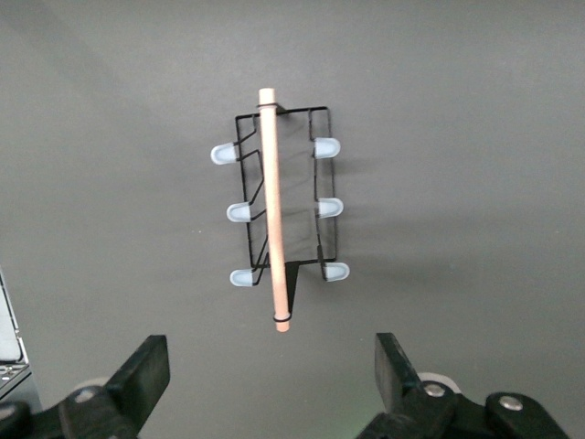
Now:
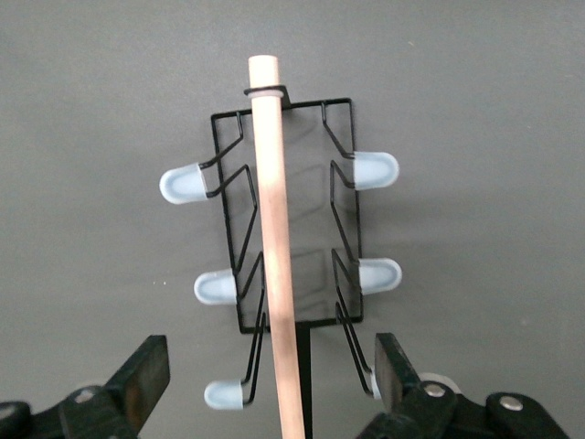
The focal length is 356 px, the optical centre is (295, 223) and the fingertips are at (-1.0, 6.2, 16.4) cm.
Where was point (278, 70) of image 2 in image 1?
[273, 97]
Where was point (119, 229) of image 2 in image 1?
[171, 193]
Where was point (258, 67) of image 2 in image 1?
[263, 94]
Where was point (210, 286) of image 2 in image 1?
[236, 211]
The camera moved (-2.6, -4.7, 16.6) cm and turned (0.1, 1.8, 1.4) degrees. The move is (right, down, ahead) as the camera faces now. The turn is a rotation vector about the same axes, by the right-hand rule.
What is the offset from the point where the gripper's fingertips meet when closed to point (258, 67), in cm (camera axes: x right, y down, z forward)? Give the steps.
Match in image 1: (263, 94)
Lens distortion: small
Corrected for the turn = (263, 94) rotated by (-0.1, -1.8, -1.4) degrees = (249, 95)
Disparity in y = 95 - 67 = 28 px
Pixels from centre = 95 - 223 = -128 px
Depth = (focal length * move down - pixels from centre * move ahead) / disparity = (356 * (-4.7) - (-128) * 16.6) / 28 = (-1673.2 - (-2124.8)) / 28 = 451.6 / 28 = 16.1 cm
Right of the camera = (x - centre x) * depth / focal length = (258 - 295) * 16.1 / 356 = -1.7 cm
Down from the camera = (y - centre y) * depth / focal length = (67 - 223) * 16.1 / 356 = -7.1 cm
Offset = (right, down, depth) - fingertips = (-1.7, -7.1, 16.1) - (-1.0, 6.2, 16.4) = (-0.7, -13.3, -0.3) cm
Between the fingers? no
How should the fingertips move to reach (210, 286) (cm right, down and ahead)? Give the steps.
Match in image 1: (236, 211)
Lens distortion: small
Corrected for the turn = (236, 211) rotated by (-0.1, -1.8, -1.4) degrees = (224, 213)
Disparity in y = 213 - 286 = -73 px
Pixels from centre = 213 - 223 = -10 px
Depth = (focal length * move down - pixels from centre * move ahead) / disparity = (356 * (-4.7) - (-10) * 16.6) / (-73) = (-1673.2 - (-166)) / (-73) = -1507.2 / (-73) = 20.6 cm
Right of the camera = (x - centre x) * depth / focal length = (210 - 295) * 20.6 / 356 = -4.9 cm
Down from the camera = (y - centre y) * depth / focal length = (286 - 223) * 20.6 / 356 = 3.6 cm
Offset = (right, down, depth) - fingertips = (-4.9, 3.6, 20.6) - (-1.0, 6.2, 16.4) = (-3.9, -2.6, 4.2) cm
Between the fingers? no
